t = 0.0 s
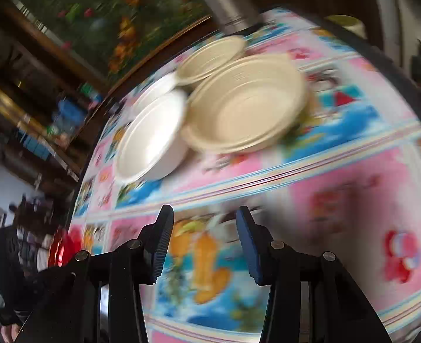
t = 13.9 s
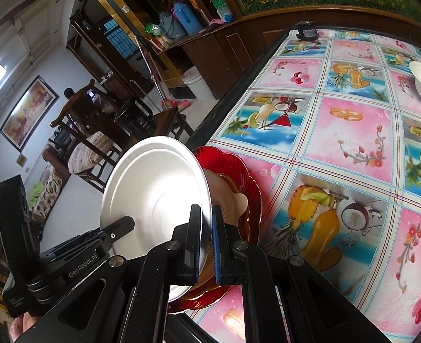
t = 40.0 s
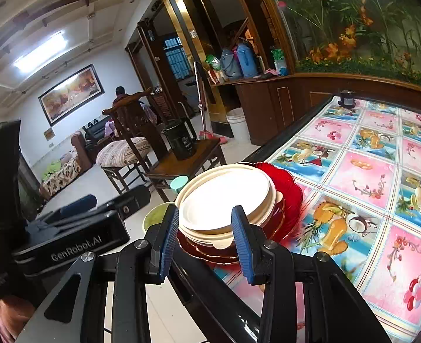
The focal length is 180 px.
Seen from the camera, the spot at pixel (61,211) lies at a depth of 13.9 cm.
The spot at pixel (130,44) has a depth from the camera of 356.8 cm.
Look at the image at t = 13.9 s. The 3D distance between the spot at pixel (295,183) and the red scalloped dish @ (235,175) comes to 7.3 cm.
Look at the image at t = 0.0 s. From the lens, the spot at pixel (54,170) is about 273.9 cm away.
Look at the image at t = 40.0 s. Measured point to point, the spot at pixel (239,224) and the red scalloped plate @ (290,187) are 18.8 cm apart.
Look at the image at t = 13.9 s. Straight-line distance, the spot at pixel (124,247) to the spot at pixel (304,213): 20.2 cm.
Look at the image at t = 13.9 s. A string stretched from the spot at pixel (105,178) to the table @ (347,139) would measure 221.6 cm.
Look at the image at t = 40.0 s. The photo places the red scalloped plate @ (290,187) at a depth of 25.5 cm.
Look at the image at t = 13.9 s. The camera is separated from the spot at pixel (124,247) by 17.8 cm.
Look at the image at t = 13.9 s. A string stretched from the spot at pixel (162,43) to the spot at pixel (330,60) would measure 176.5 cm.
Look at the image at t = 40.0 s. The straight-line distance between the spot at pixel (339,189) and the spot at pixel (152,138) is 116.8 cm.
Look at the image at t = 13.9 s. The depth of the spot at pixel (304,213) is 17.0 cm.
